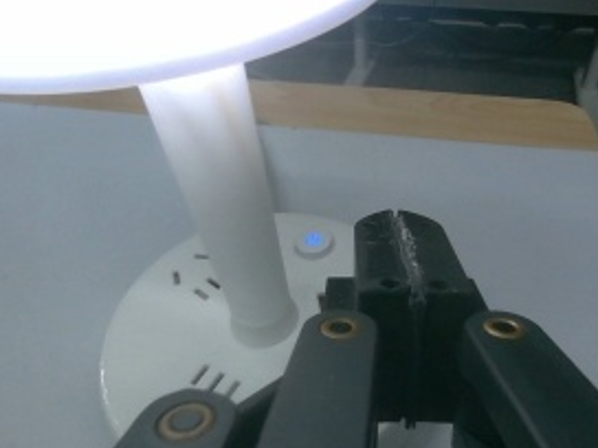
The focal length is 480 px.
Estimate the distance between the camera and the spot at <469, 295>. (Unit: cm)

About 7.7 cm.

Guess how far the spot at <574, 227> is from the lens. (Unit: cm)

The spot at <574, 227> sits about 23.1 cm away.

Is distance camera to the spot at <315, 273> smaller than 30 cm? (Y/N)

Y

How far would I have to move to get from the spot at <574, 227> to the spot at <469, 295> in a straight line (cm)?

The distance is about 19.1 cm.

